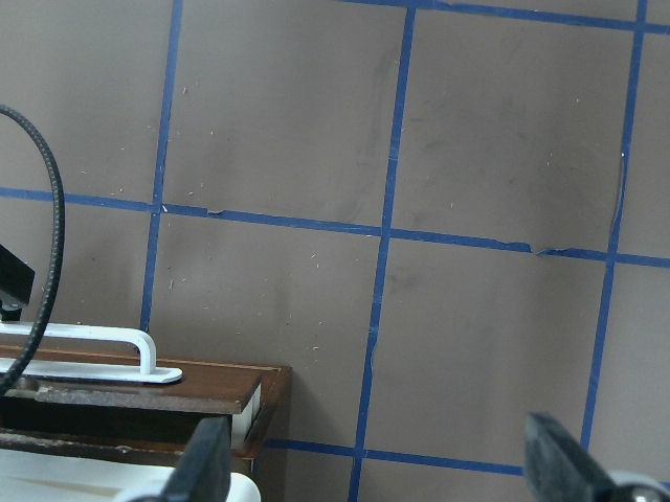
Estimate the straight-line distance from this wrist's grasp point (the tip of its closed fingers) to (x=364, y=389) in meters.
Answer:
0.371

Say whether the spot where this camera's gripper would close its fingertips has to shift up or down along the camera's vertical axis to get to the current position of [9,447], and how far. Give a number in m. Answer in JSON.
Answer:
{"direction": "down", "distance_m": 0.069}

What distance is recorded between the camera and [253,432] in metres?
0.353

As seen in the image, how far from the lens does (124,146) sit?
0.513 metres

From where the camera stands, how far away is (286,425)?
52.4 cm

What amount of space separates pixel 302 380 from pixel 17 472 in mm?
269

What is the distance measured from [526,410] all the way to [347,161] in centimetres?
32.6

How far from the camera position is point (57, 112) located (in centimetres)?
51.3

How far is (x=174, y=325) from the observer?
521 millimetres

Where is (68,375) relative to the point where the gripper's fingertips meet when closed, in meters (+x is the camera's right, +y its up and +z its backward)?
(-0.219, -0.038, -0.214)

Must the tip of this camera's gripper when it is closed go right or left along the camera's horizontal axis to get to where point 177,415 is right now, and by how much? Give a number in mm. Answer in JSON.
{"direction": "left", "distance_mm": 126}

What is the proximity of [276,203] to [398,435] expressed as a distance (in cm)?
28.0

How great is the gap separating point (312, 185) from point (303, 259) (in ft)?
0.259

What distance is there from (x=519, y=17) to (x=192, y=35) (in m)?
0.339

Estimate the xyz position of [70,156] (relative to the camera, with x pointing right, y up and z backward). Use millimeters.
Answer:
(-282, 102, -515)

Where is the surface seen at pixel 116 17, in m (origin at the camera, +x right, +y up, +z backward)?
(-0.230, 0.247, -0.506)

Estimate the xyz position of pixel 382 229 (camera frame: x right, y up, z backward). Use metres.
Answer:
(0.049, 0.024, -0.512)

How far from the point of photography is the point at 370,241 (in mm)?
513

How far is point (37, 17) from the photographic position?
0.508 meters

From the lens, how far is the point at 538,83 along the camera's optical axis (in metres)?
0.500

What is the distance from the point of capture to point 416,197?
20.04 inches

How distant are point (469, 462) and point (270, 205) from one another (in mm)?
348
